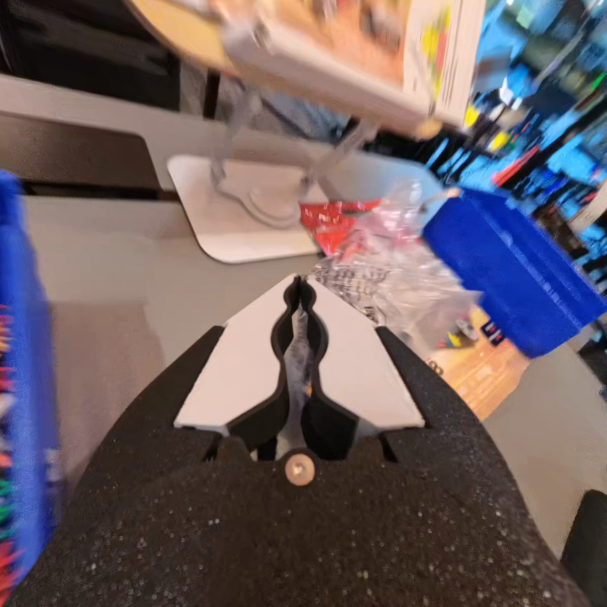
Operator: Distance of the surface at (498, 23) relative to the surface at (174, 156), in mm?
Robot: It comes to 6695 mm.
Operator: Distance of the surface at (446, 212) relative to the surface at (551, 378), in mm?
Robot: It comes to 341 mm.
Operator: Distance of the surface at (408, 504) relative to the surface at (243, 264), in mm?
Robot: It comes to 272 mm.
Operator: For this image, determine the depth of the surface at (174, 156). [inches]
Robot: The surface at (174, 156) sits about 13.0 in away.
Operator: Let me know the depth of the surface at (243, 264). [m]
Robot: Around 0.291 m.
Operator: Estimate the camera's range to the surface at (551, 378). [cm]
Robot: It's 45.0 cm away.
